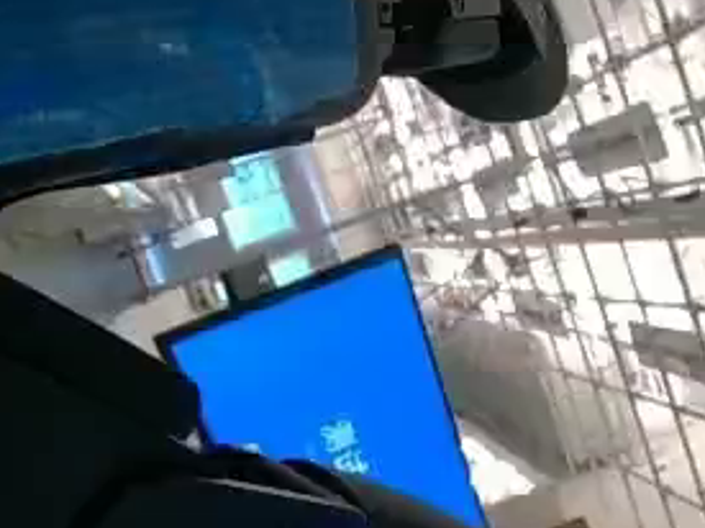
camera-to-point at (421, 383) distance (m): 1.27
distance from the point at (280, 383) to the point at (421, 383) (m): 0.18
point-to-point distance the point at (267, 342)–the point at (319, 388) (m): 0.09
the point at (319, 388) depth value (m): 1.25
